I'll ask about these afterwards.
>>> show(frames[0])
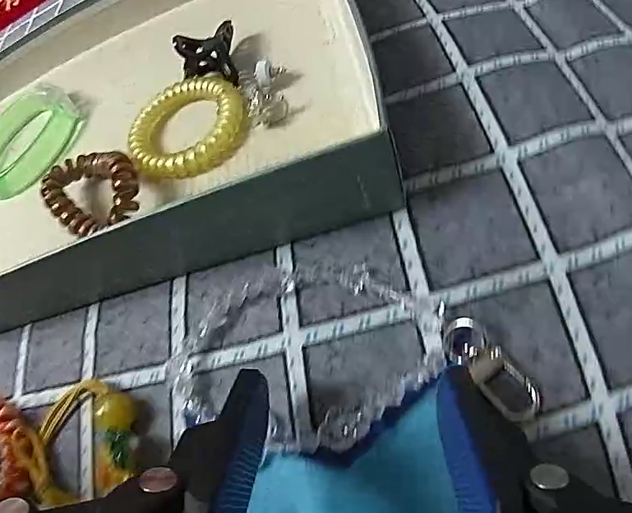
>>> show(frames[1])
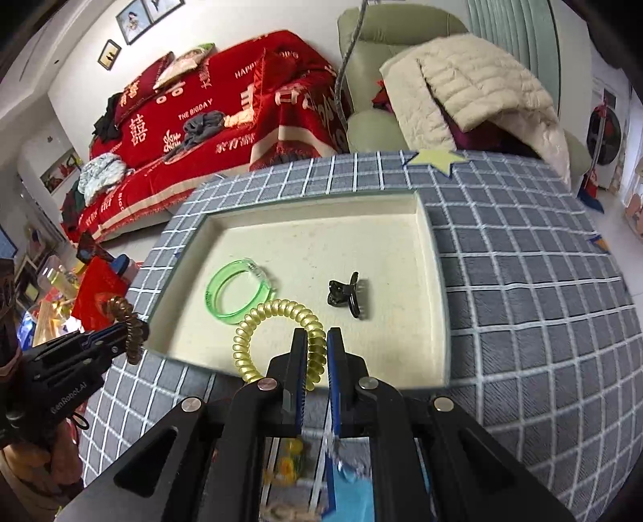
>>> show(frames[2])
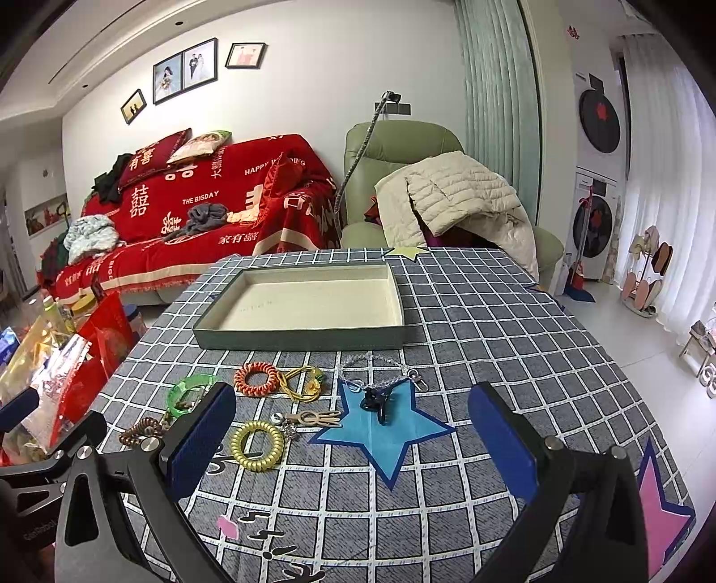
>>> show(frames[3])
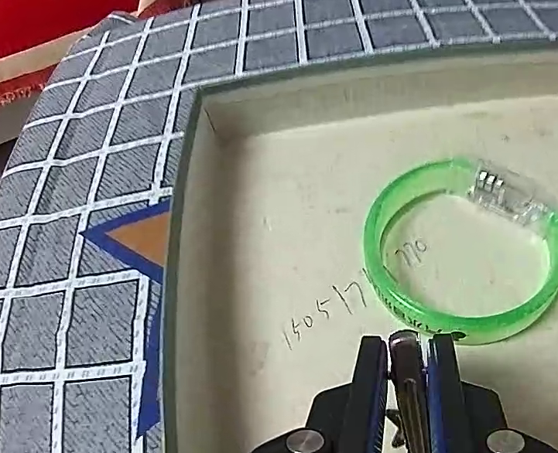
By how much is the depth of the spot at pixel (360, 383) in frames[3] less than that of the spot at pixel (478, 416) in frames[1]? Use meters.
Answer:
0.036 meters
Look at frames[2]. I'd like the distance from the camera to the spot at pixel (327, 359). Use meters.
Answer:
0.338 meters
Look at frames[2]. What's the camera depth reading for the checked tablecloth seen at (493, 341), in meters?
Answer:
0.342 meters
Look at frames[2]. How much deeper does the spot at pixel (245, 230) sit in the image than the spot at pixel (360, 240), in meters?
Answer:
0.333 meters
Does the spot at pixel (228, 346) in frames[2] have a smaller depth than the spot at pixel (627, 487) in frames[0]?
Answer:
no
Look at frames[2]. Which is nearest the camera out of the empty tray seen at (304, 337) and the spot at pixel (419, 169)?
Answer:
the empty tray seen at (304, 337)
